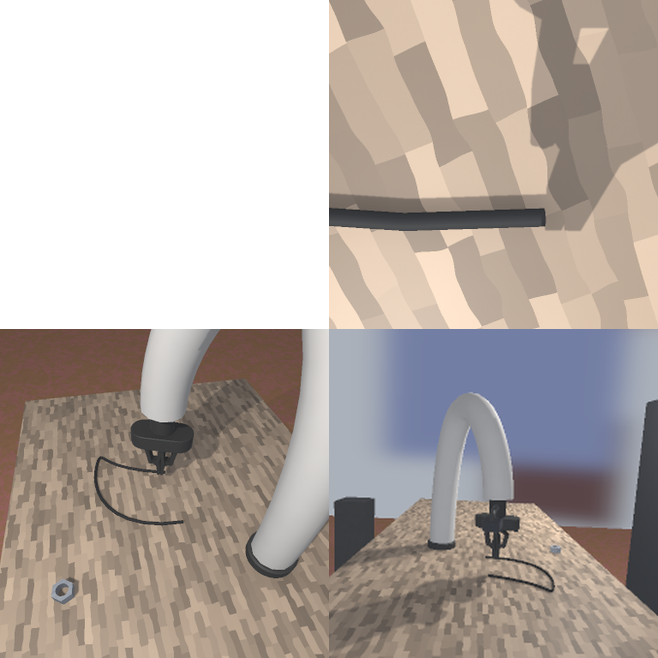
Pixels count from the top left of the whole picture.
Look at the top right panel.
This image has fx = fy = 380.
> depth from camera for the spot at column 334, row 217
0.134 m
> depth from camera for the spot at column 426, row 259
0.144 m
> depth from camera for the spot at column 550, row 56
0.129 m
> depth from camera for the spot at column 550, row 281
0.147 m
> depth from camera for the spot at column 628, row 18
0.127 m
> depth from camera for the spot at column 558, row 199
0.140 m
